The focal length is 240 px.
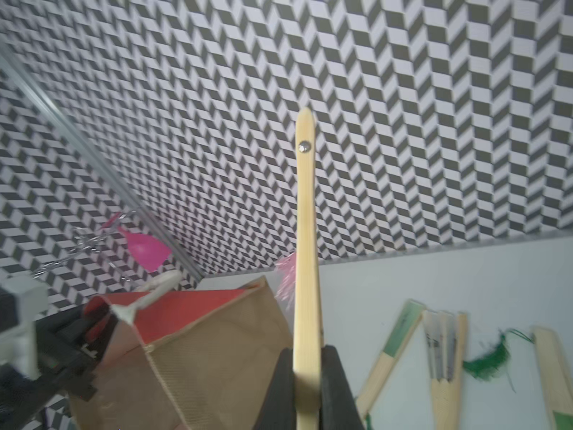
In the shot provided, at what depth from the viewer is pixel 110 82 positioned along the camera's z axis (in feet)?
1.71

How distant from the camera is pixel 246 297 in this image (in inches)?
14.38

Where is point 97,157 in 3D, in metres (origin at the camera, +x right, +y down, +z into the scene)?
(-0.527, -0.150, 0.665)

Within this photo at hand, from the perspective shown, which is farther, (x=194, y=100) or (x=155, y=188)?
(x=155, y=188)

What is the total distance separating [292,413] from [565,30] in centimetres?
48.7

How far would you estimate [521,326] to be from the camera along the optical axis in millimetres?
372

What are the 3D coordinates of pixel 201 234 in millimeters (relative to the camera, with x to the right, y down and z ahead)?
(-259, 56, 729)

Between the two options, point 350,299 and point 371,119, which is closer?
point 371,119

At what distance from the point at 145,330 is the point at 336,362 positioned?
24.9 centimetres

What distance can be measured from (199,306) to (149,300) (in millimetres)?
60

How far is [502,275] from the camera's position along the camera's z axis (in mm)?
448

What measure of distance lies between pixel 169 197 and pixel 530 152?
0.77m

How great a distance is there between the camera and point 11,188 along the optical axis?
1.852 feet

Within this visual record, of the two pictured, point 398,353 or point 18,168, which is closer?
point 398,353

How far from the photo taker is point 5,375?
0.694 feet

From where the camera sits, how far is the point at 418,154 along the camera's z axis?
1.411 ft

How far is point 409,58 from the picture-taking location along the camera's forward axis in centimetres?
35.9

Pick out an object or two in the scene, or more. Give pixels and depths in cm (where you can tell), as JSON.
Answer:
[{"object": "closed pale-bamboo folding fan", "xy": [306, 261], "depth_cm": 9.7}, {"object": "pink tassel", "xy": [288, 276]}]
